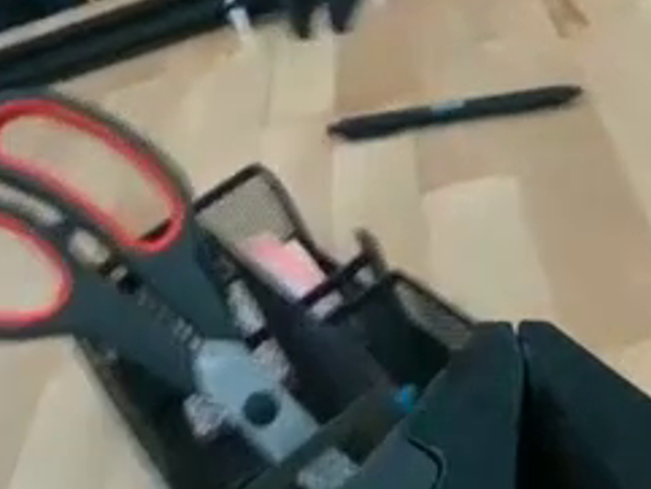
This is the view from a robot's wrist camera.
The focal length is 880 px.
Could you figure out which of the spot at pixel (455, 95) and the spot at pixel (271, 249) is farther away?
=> The spot at pixel (455, 95).
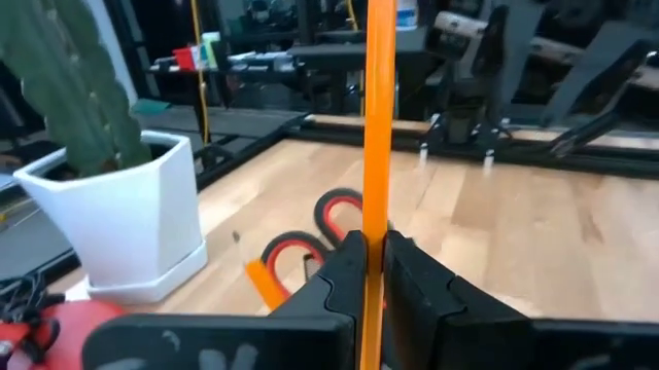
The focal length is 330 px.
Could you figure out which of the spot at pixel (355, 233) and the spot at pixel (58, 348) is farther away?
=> The spot at pixel (58, 348).
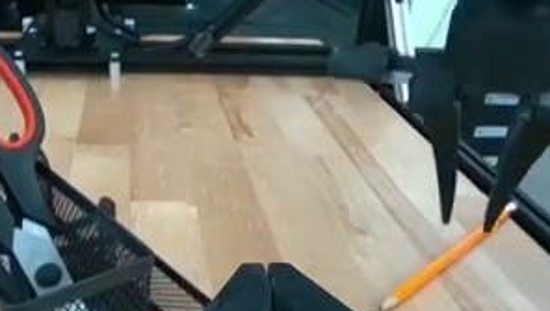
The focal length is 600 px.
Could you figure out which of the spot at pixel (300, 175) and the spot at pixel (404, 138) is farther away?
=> The spot at pixel (404, 138).
